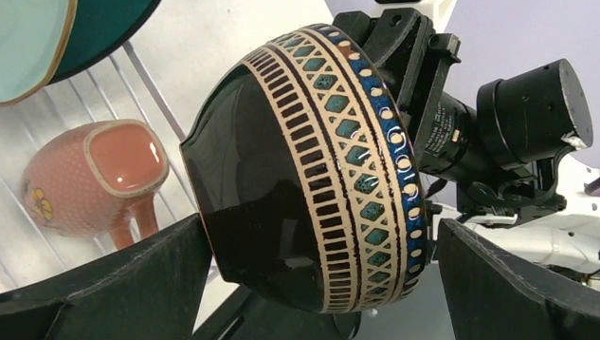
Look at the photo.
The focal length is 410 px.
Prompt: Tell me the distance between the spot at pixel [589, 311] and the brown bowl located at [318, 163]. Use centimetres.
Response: Around 7.0 cm, point to point.

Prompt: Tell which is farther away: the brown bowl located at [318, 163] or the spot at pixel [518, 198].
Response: I think the spot at pixel [518, 198].

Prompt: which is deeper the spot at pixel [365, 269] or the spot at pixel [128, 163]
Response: The spot at pixel [128, 163] is farther.

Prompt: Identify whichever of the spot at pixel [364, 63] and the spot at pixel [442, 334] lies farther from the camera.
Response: The spot at pixel [442, 334] is the more distant one.

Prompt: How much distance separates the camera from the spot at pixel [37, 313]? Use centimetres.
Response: It's 6.7 cm away.

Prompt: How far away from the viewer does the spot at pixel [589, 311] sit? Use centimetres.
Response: Approximately 6.1 cm.

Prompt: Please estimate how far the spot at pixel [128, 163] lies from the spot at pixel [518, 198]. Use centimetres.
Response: About 27.8 cm, straight-line.

